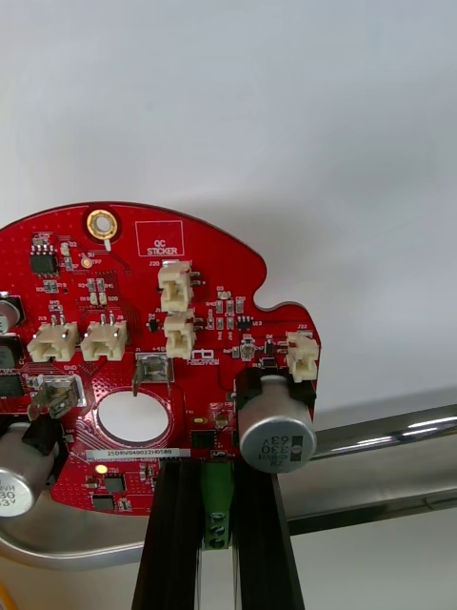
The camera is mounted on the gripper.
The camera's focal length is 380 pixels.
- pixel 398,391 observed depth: 0.159 m
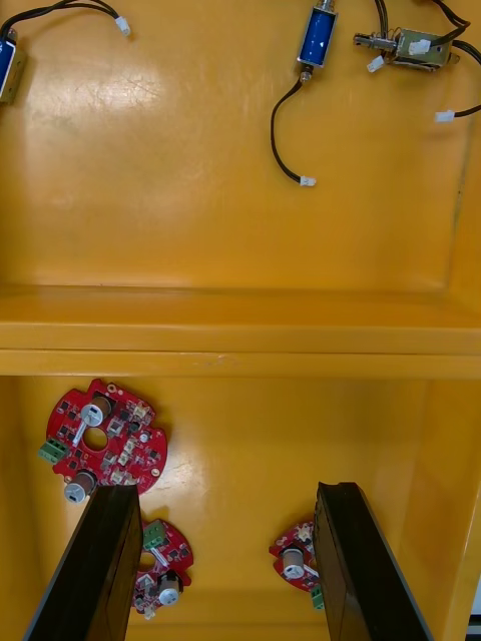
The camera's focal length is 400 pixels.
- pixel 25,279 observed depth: 0.261 m
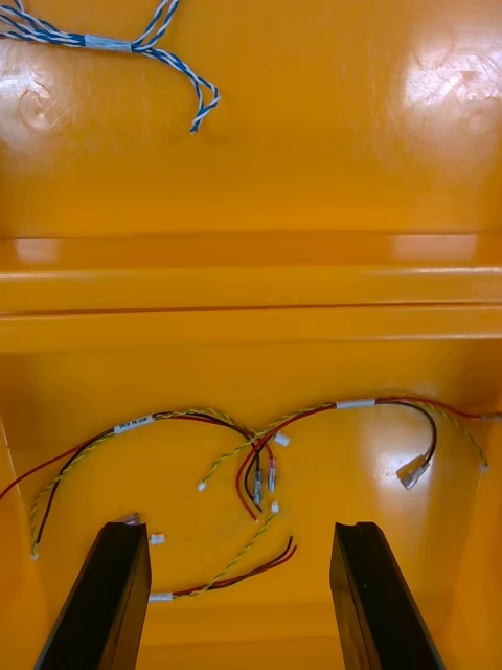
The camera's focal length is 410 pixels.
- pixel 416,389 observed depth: 0.247 m
